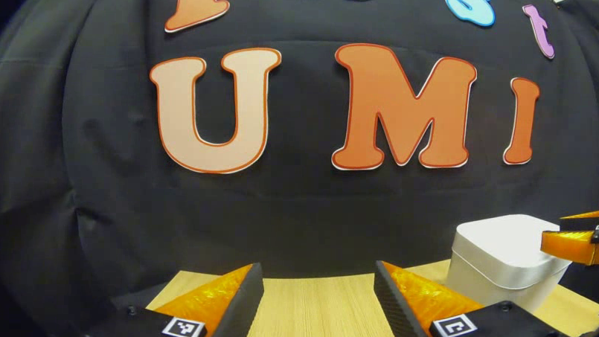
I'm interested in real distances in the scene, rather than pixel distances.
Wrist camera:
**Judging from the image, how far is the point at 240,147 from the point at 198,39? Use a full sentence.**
The segment joining the point at 240,147 and the point at 198,39 has a length of 31.1 centimetres.

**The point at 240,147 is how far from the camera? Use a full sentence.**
From where the picture was taken, the point at 240,147 is about 47.9 centimetres away.

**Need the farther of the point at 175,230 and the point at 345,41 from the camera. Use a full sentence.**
Comparing the point at 345,41 and the point at 175,230, the more distant object is the point at 175,230.

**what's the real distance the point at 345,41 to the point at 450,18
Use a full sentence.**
The Euclidean distance from the point at 345,41 to the point at 450,18 measures 34.5 centimetres.

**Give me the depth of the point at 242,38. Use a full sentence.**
The estimated depth of the point at 242,38 from the camera is 43.8 centimetres.

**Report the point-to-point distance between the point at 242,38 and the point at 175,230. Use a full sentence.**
A string stretched from the point at 242,38 to the point at 175,230 would measure 53.6 centimetres.

